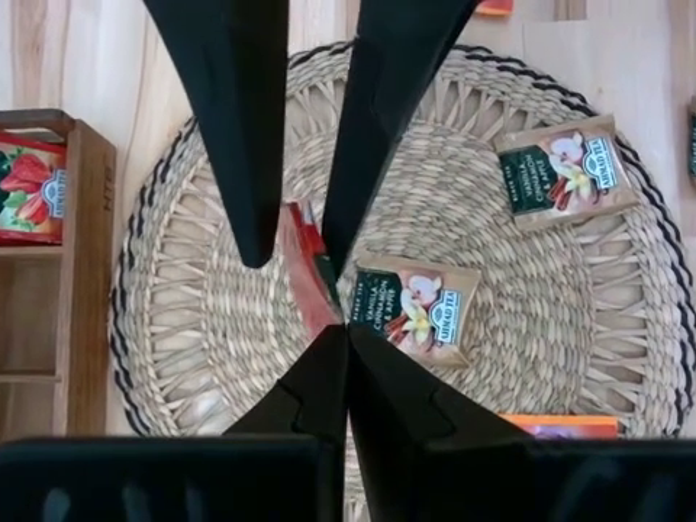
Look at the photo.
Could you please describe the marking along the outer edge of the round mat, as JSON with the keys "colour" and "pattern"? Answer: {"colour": "black", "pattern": "twisted, rope-like line"}
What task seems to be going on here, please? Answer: Picking up and sorting tea packets
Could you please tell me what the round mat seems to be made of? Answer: Woven straw-like plant fibre
Let me check the distance from the wooden divided tray at x=12, y=319 to pixel x=589, y=231. In inches, please. No need to be exact. Leave out the unit. Answer: 15
How far from the camera would you say pixel x=560, y=302 is (inches)? No need to be exact. Leave out the unit. Answer: 12
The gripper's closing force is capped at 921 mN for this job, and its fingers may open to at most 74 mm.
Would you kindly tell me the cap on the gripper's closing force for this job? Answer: The closing force is capped at 921 mN.
How far away does the wooden divided tray at x=12, y=319 sit from the point where this was shot (inches)? No need to be exact. Leave out the unit. Answer: 12
